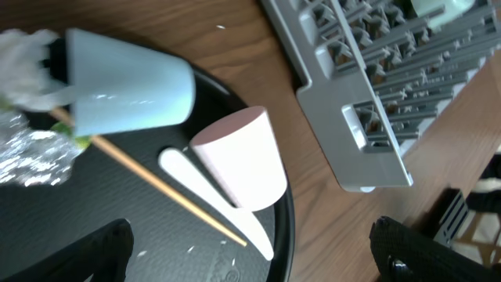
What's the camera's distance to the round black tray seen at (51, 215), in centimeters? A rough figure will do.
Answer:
20 cm.
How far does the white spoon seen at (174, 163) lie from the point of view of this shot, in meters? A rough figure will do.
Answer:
0.25 m.
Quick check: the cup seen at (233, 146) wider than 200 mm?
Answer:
No.
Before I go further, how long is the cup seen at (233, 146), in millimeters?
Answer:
95 mm.
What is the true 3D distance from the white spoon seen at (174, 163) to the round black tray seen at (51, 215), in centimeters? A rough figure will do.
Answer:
11 cm.
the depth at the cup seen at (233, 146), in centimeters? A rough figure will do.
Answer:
22 cm.
